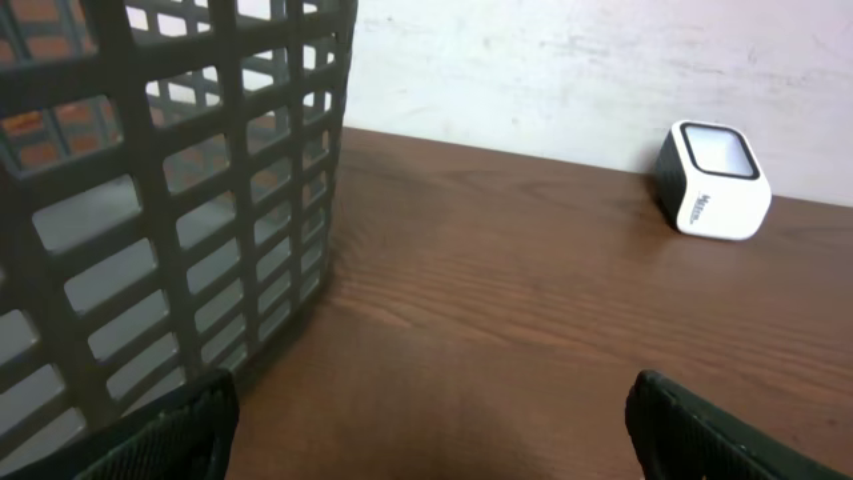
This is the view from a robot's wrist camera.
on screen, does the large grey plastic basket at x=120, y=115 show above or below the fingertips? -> above
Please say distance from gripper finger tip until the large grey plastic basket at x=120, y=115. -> 103 mm
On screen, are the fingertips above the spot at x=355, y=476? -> yes
